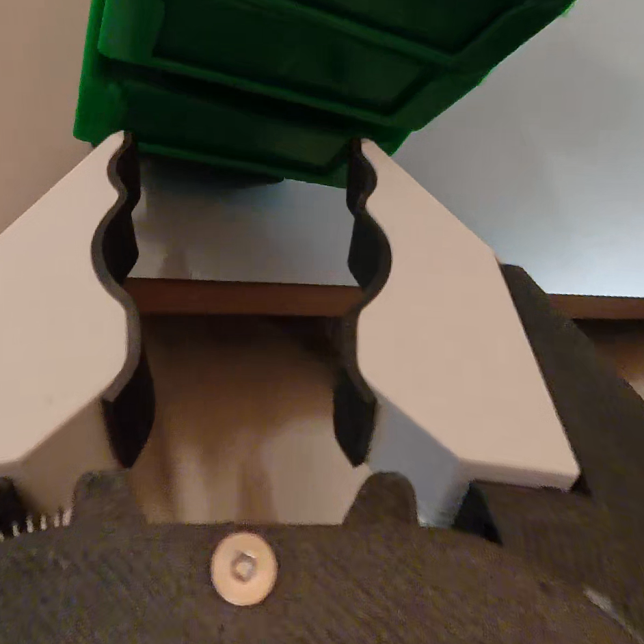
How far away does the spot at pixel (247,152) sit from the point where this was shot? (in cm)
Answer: 16 cm
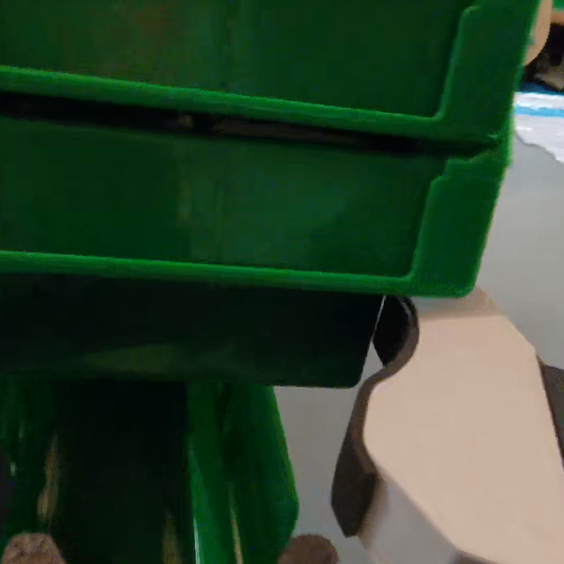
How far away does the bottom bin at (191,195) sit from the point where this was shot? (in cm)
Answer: 8 cm
